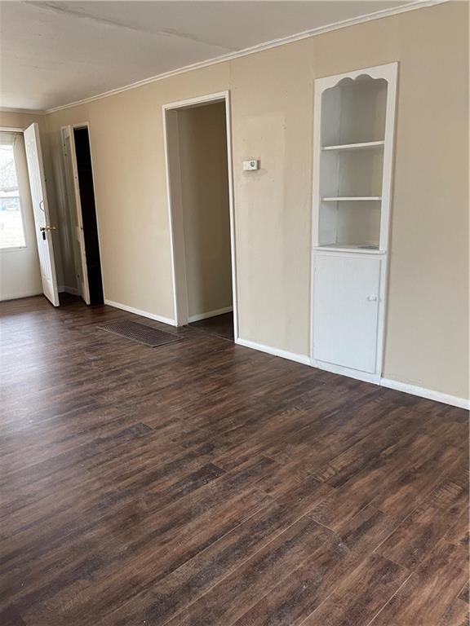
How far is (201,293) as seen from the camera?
530 cm

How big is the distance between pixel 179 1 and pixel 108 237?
358 cm

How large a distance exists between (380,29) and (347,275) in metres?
1.59

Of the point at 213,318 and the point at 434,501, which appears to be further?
the point at 213,318

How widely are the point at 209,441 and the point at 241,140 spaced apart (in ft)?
8.21

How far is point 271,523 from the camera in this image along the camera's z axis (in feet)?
6.94

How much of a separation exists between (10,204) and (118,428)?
4.75 meters

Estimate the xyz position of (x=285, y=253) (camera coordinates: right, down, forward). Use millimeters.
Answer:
(410, -483, 3877)

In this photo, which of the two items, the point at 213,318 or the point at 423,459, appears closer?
the point at 423,459

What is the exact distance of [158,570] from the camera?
1878 mm

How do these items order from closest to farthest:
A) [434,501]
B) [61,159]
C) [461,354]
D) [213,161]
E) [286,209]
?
1. [434,501]
2. [461,354]
3. [286,209]
4. [213,161]
5. [61,159]

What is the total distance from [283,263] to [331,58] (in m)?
1.52

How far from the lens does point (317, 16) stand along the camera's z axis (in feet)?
9.80

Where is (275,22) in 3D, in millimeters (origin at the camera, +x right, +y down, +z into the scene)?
(260, -1876, 3062)

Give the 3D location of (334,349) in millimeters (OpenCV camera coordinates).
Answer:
(768, 281, 3682)

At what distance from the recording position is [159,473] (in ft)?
8.23

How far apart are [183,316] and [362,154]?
8.29 feet

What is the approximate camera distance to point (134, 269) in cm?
559

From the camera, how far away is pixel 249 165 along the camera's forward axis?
393 cm

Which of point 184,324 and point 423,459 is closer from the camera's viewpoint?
point 423,459

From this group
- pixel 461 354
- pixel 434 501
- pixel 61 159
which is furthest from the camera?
pixel 61 159

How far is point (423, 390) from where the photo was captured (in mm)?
3256

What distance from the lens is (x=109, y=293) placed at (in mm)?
6125
